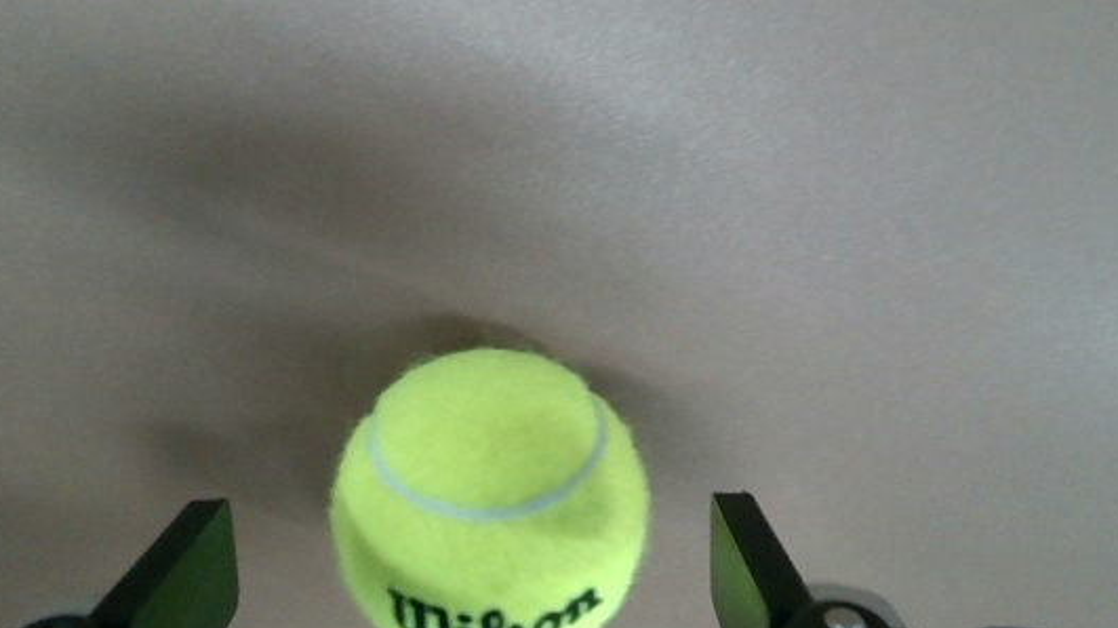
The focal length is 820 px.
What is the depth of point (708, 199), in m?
0.199
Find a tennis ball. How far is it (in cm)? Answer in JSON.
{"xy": [489, 513], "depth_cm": 15.4}
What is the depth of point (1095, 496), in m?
0.223
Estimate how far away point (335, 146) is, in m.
0.189
